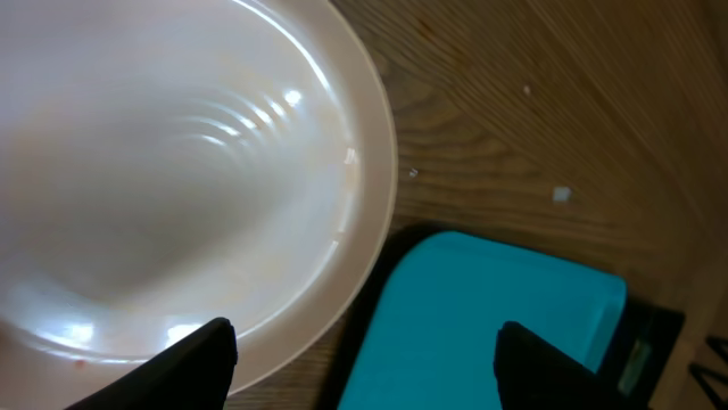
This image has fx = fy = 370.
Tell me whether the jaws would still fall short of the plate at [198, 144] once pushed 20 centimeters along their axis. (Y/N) N
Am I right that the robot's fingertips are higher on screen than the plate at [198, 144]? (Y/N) N.
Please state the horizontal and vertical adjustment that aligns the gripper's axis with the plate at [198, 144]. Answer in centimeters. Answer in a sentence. In the end effector's frame, pointing the fingers straight at the plate at [198, 144] calls for a shift of 7.3 centimeters left and 2.5 centimeters up.
